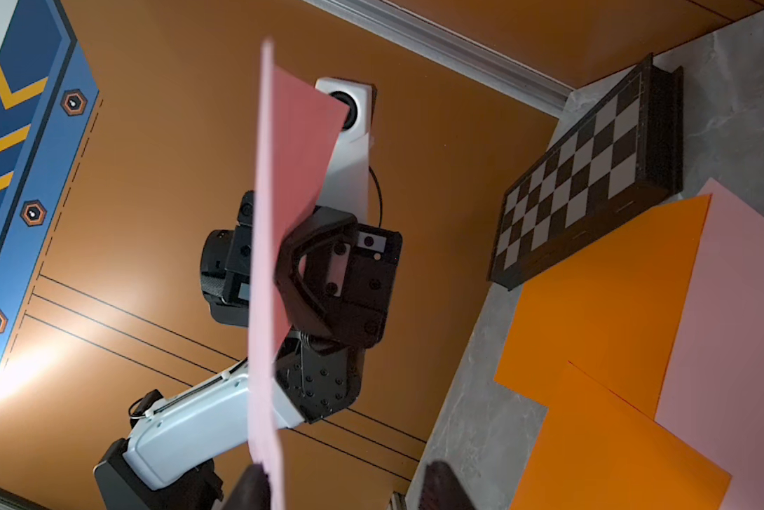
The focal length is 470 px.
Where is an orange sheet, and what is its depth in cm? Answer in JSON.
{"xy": [601, 308], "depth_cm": 49.3}
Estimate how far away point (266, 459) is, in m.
0.126
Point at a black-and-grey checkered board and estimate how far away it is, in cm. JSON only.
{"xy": [592, 168], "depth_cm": 54.6}
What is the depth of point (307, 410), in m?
0.392
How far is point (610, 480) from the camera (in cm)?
39.5
